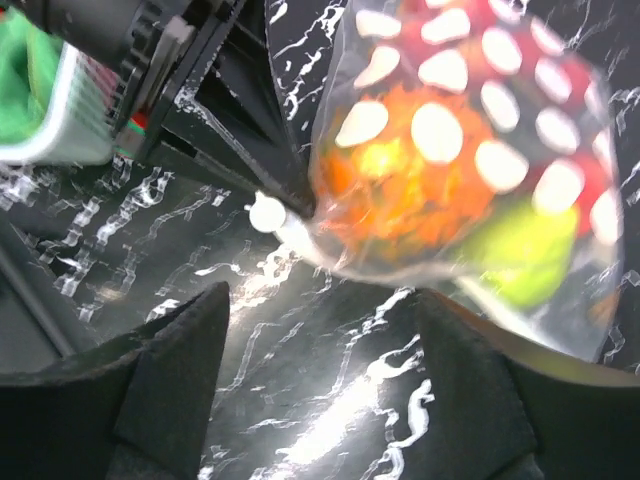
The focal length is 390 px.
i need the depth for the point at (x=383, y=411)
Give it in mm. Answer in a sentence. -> The point at (x=383, y=411) has a depth from the camera of 316 mm.
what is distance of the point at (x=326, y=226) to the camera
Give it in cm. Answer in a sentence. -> From the lens, the point at (x=326, y=226) is about 19.0 cm away.
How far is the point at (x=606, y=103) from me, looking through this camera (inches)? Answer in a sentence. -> The depth of the point at (x=606, y=103) is 12.8 in.
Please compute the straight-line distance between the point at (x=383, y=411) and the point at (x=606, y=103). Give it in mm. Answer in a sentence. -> From the point at (x=383, y=411) to the point at (x=606, y=103) it is 317 mm.
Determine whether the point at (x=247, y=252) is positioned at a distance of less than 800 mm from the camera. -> Yes
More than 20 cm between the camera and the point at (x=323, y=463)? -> Yes
